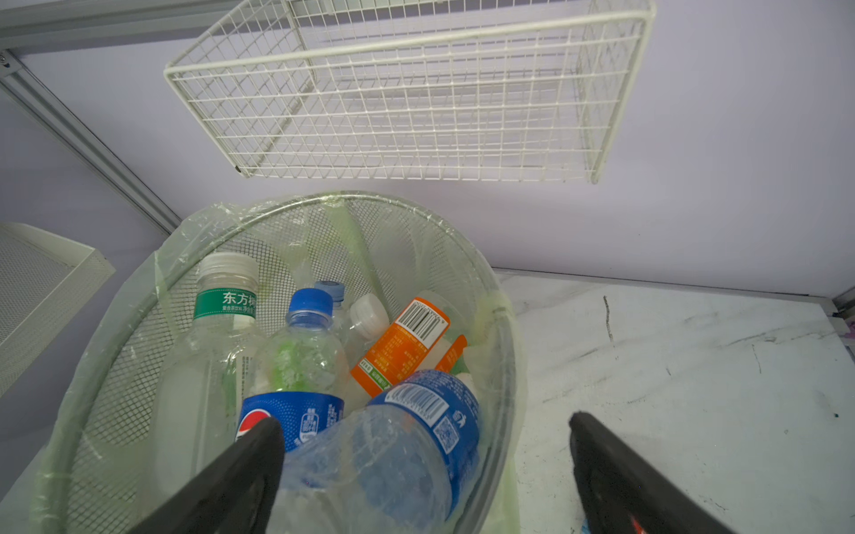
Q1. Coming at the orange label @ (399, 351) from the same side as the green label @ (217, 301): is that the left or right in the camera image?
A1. left

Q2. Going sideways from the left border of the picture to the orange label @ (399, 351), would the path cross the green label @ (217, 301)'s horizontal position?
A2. yes

